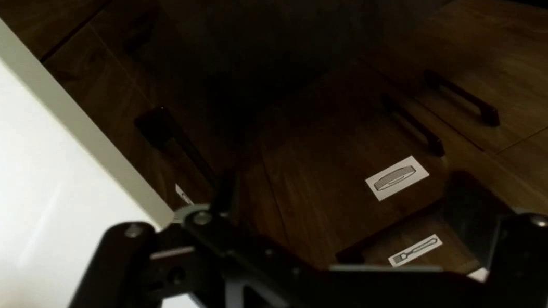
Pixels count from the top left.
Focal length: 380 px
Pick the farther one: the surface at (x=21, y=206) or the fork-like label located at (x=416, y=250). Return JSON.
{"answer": "fork-like label located at (x=416, y=250)"}
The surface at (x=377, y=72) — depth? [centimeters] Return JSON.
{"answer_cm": 97.9}
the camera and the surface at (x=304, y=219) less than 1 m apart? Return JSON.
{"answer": true}
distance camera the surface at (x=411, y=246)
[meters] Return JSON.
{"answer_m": 0.539}
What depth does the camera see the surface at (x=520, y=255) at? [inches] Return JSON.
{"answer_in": 3.7}
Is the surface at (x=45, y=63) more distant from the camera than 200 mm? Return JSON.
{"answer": true}
